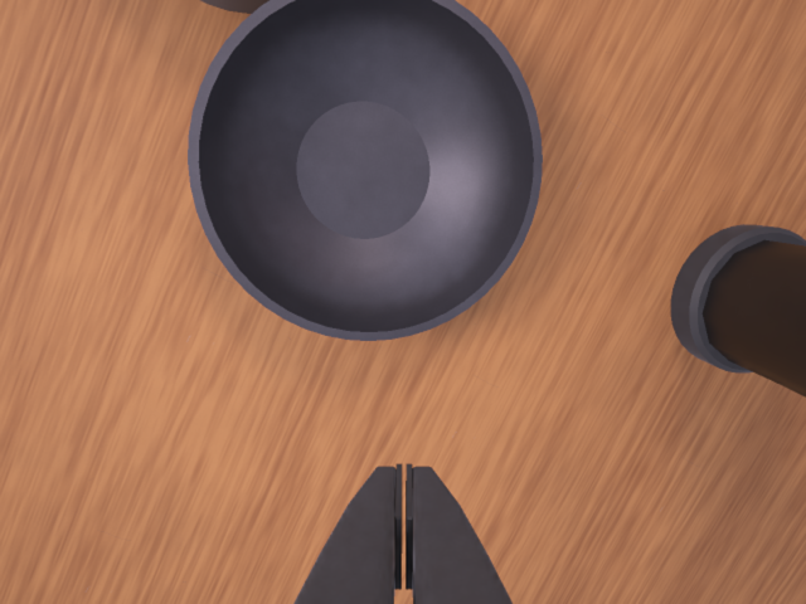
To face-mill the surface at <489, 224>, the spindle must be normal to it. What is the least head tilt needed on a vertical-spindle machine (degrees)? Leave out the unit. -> 54
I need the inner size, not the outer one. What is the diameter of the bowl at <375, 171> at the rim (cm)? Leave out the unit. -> 14.6
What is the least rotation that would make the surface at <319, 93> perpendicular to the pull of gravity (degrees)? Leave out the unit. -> 28
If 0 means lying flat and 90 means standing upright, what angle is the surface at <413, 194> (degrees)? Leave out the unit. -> 0
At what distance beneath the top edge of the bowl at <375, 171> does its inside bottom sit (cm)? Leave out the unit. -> 4.6
